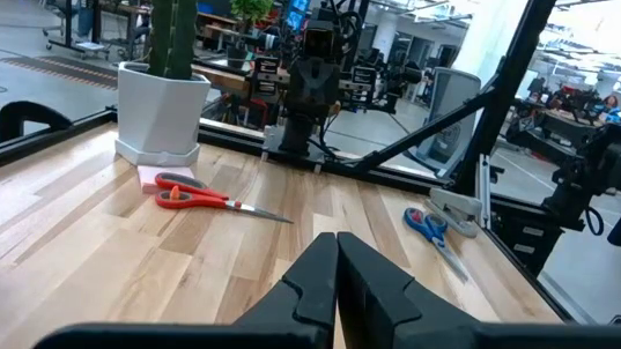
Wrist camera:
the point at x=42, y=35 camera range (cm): 528.5
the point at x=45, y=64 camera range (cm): 446.9
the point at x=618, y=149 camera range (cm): 70.4
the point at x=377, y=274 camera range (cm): 7.6
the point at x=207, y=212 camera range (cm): 50.1
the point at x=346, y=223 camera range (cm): 57.3
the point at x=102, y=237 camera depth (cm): 39.3
